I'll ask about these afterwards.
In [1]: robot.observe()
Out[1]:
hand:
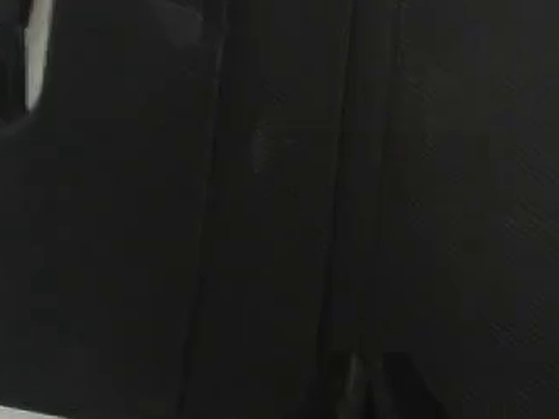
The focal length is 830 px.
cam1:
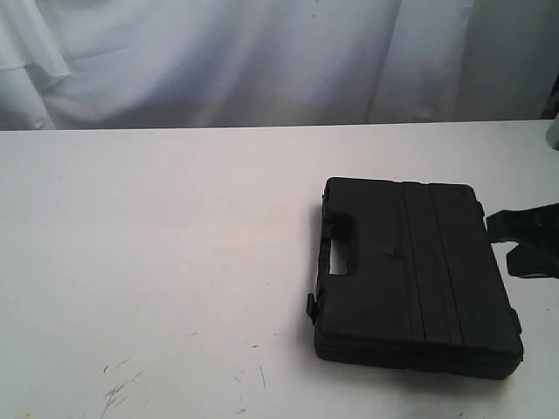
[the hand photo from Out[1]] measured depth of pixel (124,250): 255 millimetres
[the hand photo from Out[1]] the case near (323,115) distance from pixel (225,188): 36 millimetres
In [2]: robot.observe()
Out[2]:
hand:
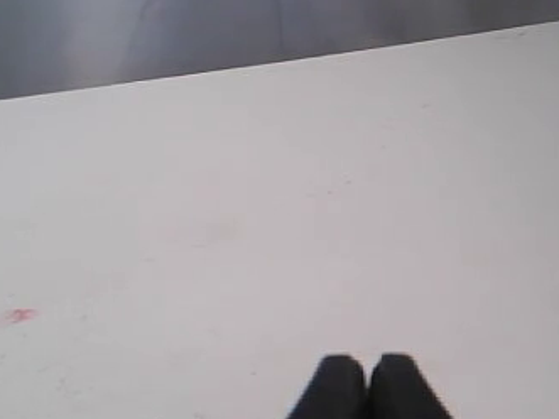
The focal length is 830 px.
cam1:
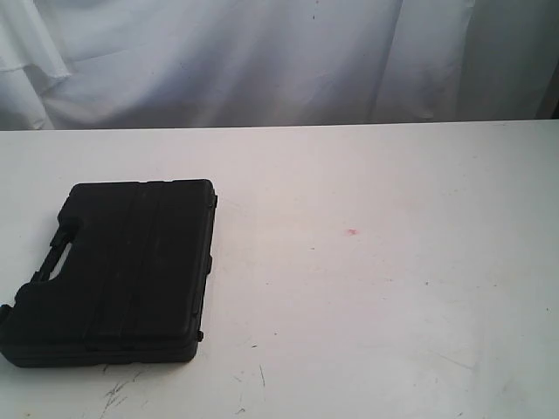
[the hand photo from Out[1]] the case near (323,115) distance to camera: 238 millimetres
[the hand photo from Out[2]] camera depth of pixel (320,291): 432 millimetres
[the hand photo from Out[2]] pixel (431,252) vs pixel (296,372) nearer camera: pixel (296,372)
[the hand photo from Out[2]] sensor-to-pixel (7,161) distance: 614 millimetres
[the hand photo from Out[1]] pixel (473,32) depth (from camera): 227 millimetres
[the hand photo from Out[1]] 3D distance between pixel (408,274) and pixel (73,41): 129 millimetres
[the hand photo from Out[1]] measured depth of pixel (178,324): 246 millimetres
